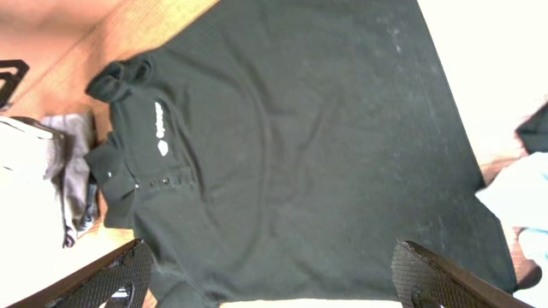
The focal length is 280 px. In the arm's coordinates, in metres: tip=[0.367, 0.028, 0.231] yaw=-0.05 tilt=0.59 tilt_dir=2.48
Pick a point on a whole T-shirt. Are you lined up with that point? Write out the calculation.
Whole T-shirt: pixel (291, 146)
Spot straight below the gripper: (378, 166)
Gap right in the picture ≈ -0.106 m
Gap up in the picture ≈ 0.017 m
Picture right, in the arm's axes = (cos(yaw), sin(yaw)) = (cos(-0.05), sin(-0.05)) = (0.999, -0.050)
Picture up, in the arm's axes = (-sin(yaw), cos(yaw)) = (0.050, 0.999)
Move = gap right × picture right + gap up × picture up = -0.106 × (0.999, -0.050) + 0.017 × (0.050, 0.999) = (-0.105, 0.022) m
Goal = tip + move = (0.367, 0.028) + (-0.105, 0.022) = (0.262, 0.050) m
Length of the move = √((-0.105)² + 0.022²) = 0.107 m
Lined up (within 0.02 m)? 0.107 ≥ 0.02, so no
